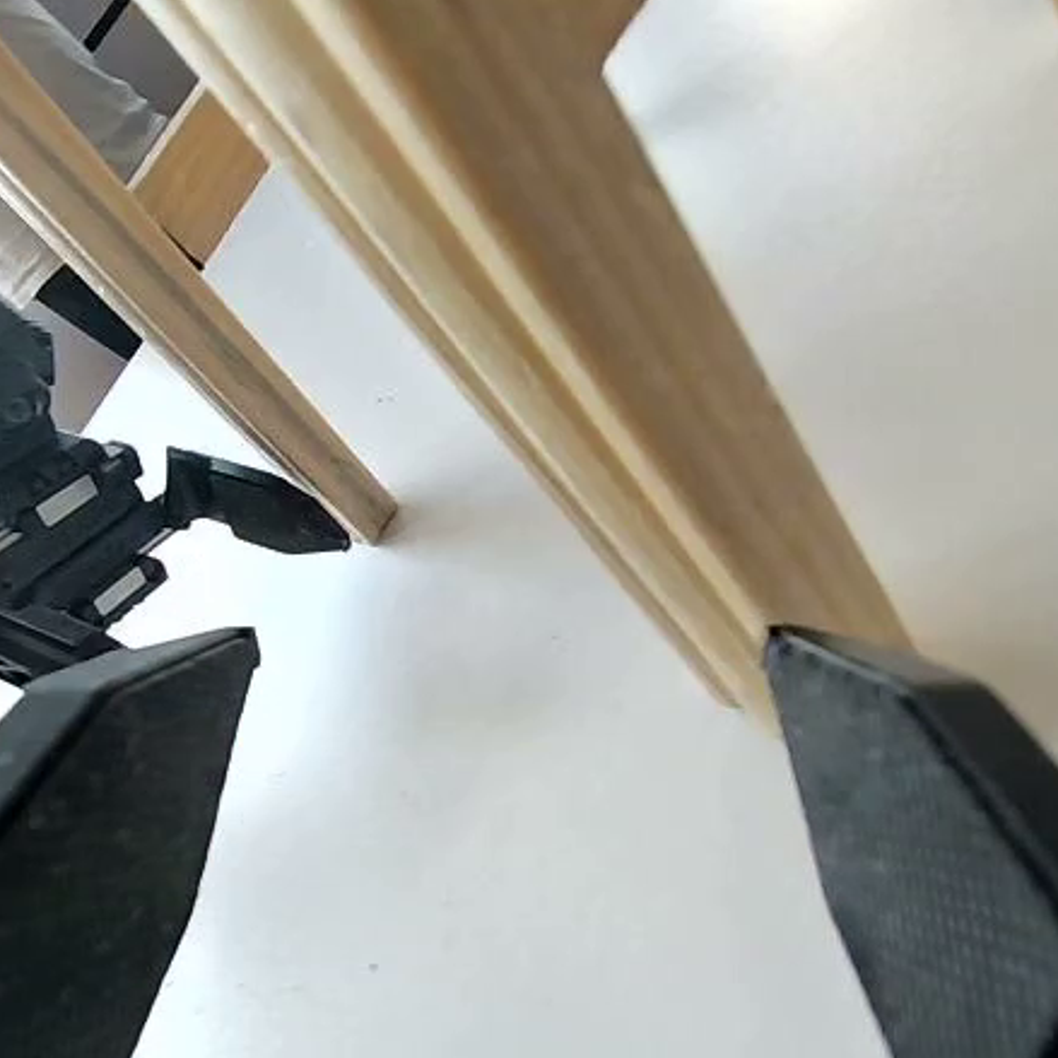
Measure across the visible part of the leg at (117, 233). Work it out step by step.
Physical size: about 2.4 cm
Opposite edges: (78, 272), (144, 208)
Apparent size = sqrt((144 - 78)^2 + (272 - 208)^2) = 92 px
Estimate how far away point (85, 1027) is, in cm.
6.3
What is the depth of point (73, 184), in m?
0.180
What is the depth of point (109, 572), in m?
0.252
